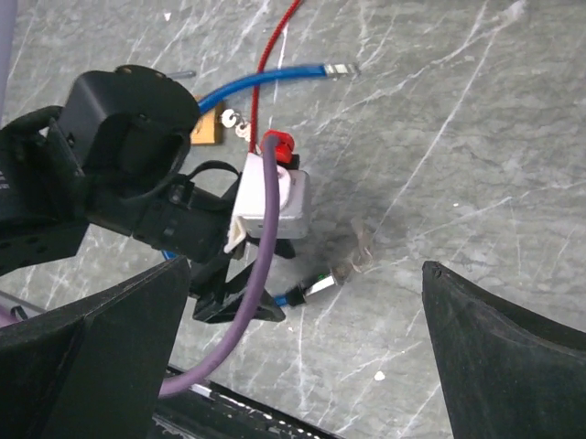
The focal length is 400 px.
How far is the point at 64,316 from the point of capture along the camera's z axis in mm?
91

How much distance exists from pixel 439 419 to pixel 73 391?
1.198 ft

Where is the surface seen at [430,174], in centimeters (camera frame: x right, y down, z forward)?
(13.1, -4.3, 37.0)

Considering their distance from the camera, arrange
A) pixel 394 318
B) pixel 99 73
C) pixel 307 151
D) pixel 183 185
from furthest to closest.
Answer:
pixel 307 151 → pixel 394 318 → pixel 183 185 → pixel 99 73

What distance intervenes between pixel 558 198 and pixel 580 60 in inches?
4.65

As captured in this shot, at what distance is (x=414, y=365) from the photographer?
1.220 feet

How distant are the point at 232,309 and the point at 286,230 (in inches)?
3.90

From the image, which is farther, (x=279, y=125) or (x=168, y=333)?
(x=279, y=125)

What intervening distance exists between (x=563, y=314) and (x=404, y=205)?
0.537 feet

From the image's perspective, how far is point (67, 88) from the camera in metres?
0.605

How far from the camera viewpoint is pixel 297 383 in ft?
1.399

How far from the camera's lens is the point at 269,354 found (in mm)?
442

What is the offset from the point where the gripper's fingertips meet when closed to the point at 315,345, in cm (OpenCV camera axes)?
(2.0, 11.4, 26.9)

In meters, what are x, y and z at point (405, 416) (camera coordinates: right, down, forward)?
(0.108, 0.190, 0.375)

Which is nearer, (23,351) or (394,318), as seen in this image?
(23,351)

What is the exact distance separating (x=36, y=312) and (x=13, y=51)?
42.1cm

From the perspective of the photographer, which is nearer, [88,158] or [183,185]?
[88,158]

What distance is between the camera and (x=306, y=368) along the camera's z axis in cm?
42.2

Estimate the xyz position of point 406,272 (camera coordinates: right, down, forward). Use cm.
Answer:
(10.9, 5.1, 37.7)

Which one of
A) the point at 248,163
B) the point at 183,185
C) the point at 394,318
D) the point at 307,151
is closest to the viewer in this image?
the point at 248,163

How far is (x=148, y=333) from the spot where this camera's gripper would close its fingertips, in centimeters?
5.7

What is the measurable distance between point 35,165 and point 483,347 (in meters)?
0.271

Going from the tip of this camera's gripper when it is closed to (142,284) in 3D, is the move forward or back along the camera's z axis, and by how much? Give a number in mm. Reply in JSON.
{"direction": "back", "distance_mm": 34}

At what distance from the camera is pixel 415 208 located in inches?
14.78

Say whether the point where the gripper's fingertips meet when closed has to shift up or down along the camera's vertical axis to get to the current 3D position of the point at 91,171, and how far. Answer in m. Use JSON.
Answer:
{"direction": "up", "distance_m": 0.047}

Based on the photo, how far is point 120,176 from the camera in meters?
0.259

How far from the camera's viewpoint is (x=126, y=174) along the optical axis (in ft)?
0.852
